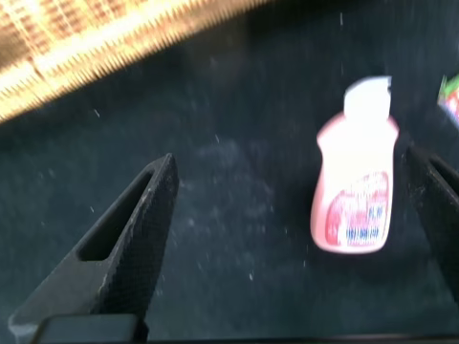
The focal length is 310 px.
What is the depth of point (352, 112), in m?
0.192
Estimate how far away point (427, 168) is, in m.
0.103
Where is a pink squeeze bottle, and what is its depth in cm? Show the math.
Pixel: (359, 135)
Edge pixels: (348, 252), (362, 79)
Apparent size = sqrt((362 - 348)**2 + (252 - 79)**2) = 174 px
Physical size ~ 11.5 cm
Depth = focal length * physical size / apparent size = 310 * 11.5 / 174 = 20.5 cm
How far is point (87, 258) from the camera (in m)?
0.076
